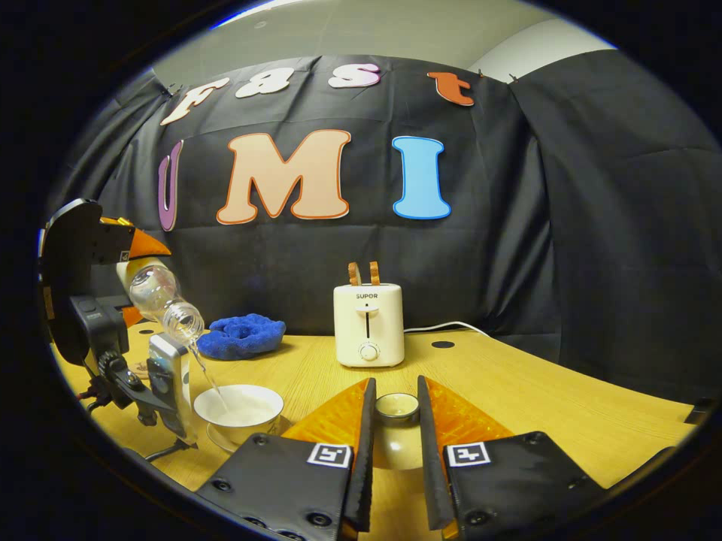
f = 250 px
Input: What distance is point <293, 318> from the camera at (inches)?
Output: Maybe 27.5 in.
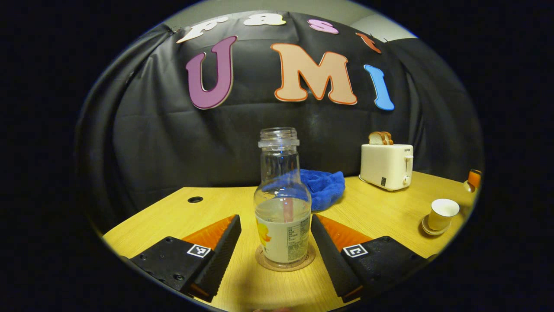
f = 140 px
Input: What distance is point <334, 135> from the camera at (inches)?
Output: Maybe 18.3 in.
